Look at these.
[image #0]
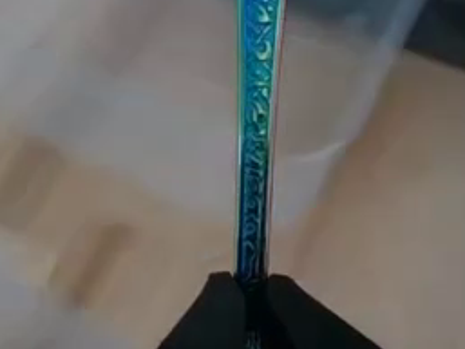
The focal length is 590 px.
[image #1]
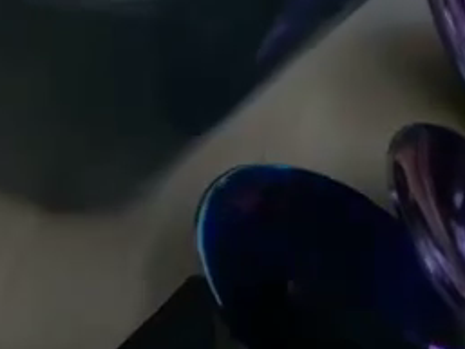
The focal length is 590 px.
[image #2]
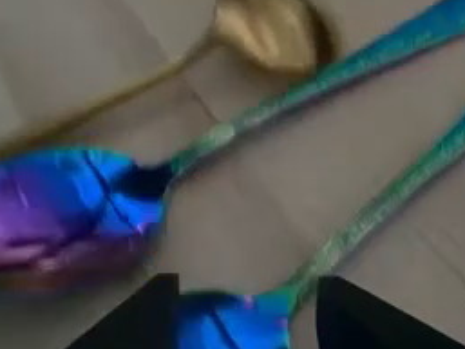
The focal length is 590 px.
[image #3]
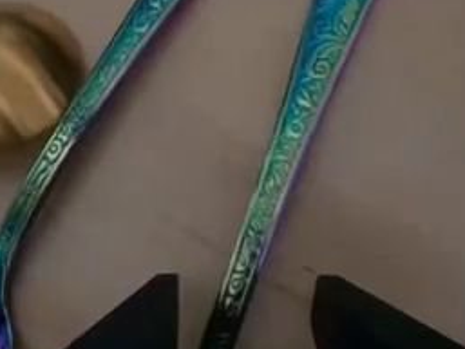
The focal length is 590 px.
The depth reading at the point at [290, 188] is 0.11 meters.
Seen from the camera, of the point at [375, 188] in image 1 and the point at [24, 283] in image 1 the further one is the point at [375, 188] in image 1.
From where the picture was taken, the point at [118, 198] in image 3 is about 0.11 meters away.
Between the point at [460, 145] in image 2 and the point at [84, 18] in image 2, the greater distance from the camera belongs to the point at [84, 18] in image 2.
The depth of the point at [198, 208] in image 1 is 0.10 meters.
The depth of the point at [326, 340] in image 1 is 0.08 meters.
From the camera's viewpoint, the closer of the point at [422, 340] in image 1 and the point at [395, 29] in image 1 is the point at [422, 340] in image 1.
